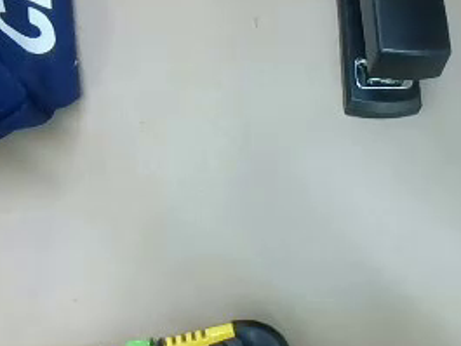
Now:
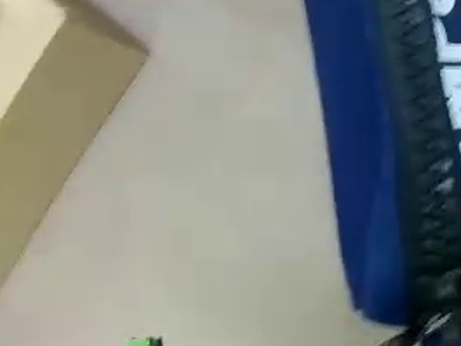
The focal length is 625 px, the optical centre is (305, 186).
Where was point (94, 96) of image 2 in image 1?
out of view
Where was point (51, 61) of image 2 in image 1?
out of view
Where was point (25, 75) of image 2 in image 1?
out of view
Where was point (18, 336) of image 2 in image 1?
out of view
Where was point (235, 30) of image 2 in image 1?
out of view
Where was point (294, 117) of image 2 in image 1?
out of view
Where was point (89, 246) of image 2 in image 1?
out of view
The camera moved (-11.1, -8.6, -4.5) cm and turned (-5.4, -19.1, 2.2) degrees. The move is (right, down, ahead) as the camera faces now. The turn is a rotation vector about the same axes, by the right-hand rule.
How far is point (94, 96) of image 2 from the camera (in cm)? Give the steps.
Same point in image 1: out of view, so can't triangulate
Estimated depth ≈ 32.7 cm
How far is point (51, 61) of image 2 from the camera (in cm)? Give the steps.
Same point in image 1: out of view, so can't triangulate
Estimated depth ≈ 27.6 cm
